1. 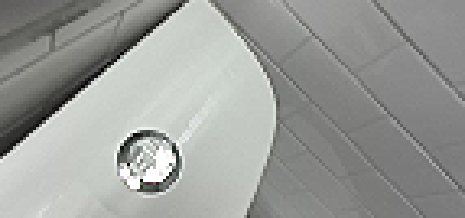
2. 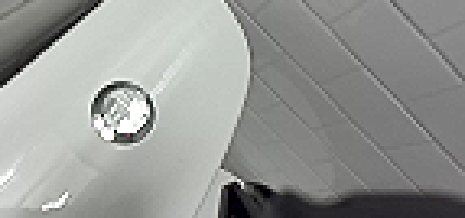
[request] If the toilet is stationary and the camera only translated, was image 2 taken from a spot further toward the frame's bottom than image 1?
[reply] Yes.
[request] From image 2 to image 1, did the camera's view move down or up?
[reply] Up.
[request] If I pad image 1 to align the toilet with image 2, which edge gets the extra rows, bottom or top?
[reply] Bottom.
